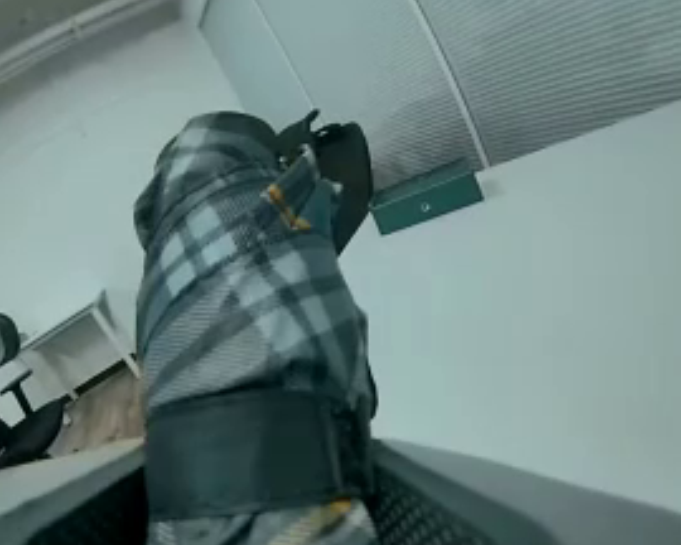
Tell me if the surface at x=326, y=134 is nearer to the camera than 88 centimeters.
no
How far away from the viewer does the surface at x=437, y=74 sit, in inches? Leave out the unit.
56.1
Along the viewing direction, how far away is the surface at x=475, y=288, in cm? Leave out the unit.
52.6
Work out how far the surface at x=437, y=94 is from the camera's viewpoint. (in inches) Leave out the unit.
58.6
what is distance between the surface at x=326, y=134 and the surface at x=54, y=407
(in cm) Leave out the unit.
189.6
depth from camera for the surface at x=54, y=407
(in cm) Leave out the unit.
160.8
